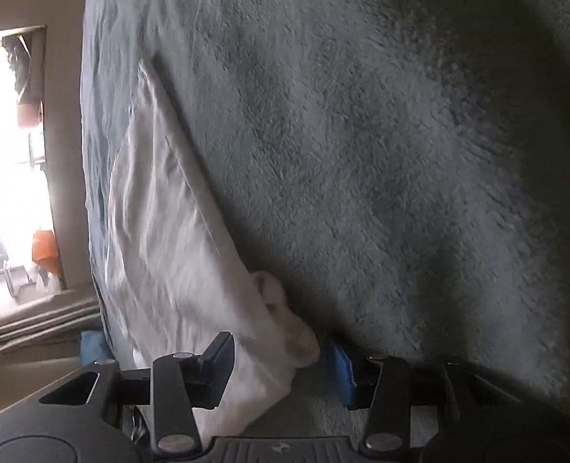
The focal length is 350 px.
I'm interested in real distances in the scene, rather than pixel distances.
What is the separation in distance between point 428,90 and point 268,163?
0.07 metres

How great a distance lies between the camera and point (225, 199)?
161 millimetres

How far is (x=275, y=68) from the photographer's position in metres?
0.11

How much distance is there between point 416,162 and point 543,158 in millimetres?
29

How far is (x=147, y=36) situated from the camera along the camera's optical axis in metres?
0.22

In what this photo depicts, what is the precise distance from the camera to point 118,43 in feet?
0.97

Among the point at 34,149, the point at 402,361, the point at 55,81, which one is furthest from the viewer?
the point at 34,149

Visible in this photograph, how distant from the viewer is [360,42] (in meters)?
0.08

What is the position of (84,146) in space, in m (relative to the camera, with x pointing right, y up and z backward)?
(-0.433, 0.190, -0.668)

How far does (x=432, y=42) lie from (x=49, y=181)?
71.52 inches

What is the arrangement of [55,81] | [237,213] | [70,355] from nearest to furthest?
[237,213] < [55,81] < [70,355]

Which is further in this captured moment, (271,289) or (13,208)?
(13,208)

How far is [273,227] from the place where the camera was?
0.438 feet

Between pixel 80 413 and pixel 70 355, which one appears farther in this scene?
pixel 70 355

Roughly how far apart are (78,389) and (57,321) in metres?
1.89

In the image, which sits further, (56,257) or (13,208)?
(13,208)

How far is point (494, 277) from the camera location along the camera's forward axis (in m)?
0.07

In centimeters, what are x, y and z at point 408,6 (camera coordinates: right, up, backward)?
(2.9, 5.3, -6.8)

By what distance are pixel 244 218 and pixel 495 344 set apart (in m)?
0.11

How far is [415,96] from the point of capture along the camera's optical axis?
2.83 inches

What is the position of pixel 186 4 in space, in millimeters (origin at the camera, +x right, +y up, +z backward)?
(-52, 123, -157)

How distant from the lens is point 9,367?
4.628 ft

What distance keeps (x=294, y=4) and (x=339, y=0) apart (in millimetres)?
21
